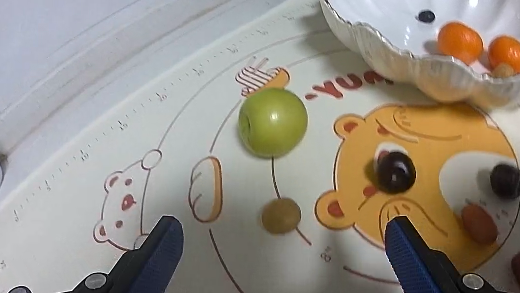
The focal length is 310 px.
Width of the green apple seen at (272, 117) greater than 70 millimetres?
nope
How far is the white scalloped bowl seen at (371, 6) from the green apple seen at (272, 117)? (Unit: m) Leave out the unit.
0.238
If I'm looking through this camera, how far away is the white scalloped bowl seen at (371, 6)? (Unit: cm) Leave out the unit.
34.0
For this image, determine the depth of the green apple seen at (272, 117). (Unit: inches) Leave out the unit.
7.7
